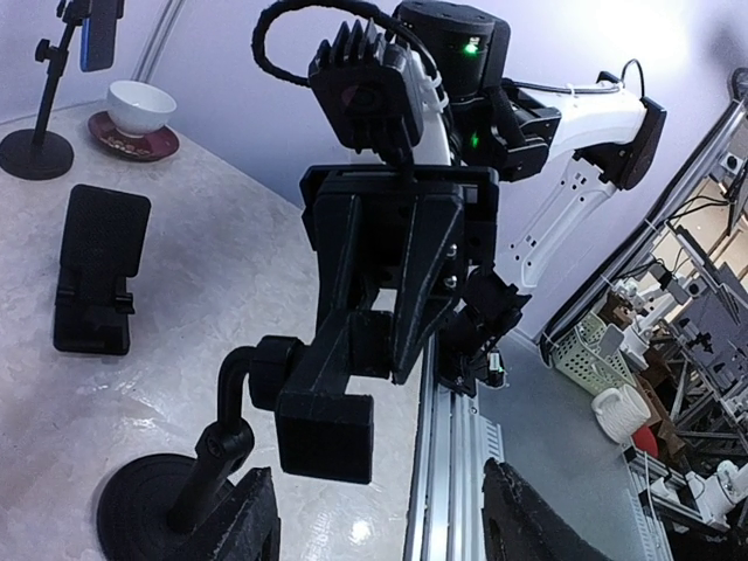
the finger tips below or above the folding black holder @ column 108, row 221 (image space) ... below
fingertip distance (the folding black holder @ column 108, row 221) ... 0.291m
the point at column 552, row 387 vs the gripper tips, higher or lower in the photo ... higher
